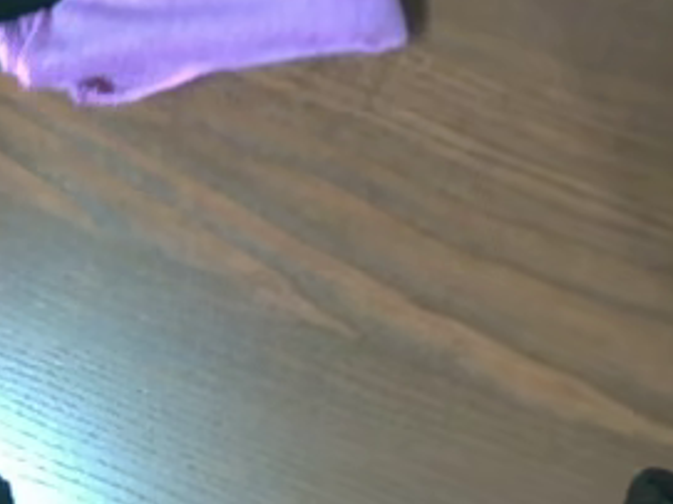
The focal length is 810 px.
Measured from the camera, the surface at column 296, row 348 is 0.311 m away.
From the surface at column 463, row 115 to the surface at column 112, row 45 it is 0.137 m.
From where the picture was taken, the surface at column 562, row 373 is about 0.310 m away.
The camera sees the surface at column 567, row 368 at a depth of 0.310 m.
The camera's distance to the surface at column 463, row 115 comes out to 0.315 m.
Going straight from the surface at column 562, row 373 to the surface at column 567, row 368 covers 0.003 m.
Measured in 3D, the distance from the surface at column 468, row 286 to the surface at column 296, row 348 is 0.070 m.
